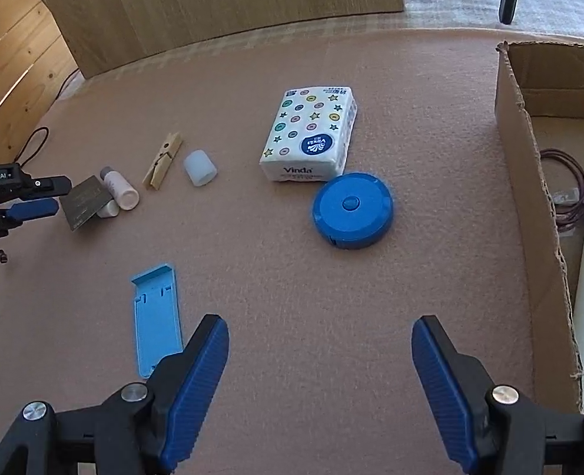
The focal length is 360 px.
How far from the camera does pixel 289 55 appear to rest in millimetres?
345

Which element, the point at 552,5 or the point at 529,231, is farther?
the point at 552,5

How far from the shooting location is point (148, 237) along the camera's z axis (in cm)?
28.1

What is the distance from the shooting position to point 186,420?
0.077 m

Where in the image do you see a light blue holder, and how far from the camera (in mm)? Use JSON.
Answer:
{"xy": [156, 320], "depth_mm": 235}

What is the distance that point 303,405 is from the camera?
18.2 cm

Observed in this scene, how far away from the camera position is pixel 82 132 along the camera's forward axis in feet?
1.414

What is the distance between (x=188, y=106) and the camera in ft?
1.174

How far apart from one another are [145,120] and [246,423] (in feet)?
1.097

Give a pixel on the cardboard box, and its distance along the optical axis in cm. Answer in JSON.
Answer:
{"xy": [529, 149], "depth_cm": 14.4}

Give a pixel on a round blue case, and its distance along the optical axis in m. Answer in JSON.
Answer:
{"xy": [352, 209], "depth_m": 0.215}

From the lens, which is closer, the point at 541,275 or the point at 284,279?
the point at 541,275

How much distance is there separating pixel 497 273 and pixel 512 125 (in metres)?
0.086

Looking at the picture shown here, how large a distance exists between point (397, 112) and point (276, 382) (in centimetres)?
20.9

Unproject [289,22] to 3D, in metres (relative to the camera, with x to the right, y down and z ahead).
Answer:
(-0.007, -0.261, 0.387)

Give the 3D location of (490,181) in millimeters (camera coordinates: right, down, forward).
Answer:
(127, -35, 206)

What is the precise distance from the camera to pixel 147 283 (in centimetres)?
25.5

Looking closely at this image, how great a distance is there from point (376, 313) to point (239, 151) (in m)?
0.175

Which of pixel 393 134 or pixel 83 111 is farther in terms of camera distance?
pixel 83 111

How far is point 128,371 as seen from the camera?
0.744 feet
